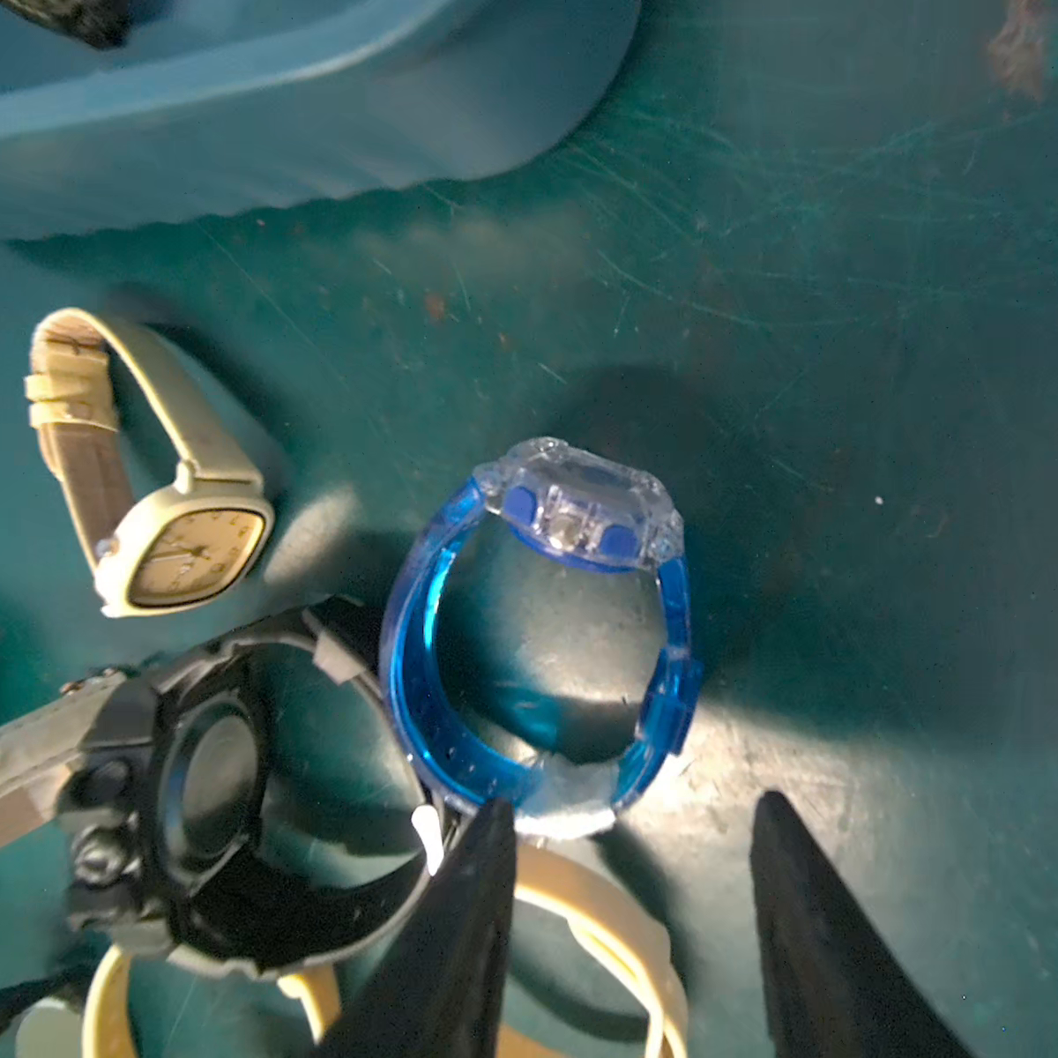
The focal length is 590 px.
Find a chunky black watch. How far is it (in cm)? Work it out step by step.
Pixel: (176, 887)
Endpoints: (181, 656), (298, 965)
Size in the image = sqrt((298 - 181)^2 + (965 - 656)^2) = 330 px
Real size ≈ 6.9 cm
Depth = focal length * real size / size in the image = 590 * 6.9 / 330 = 12.3 cm
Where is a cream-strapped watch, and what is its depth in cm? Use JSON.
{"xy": [171, 548], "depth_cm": 13.9}
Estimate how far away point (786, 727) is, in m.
0.14
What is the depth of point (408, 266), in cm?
14.9
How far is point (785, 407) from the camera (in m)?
0.13
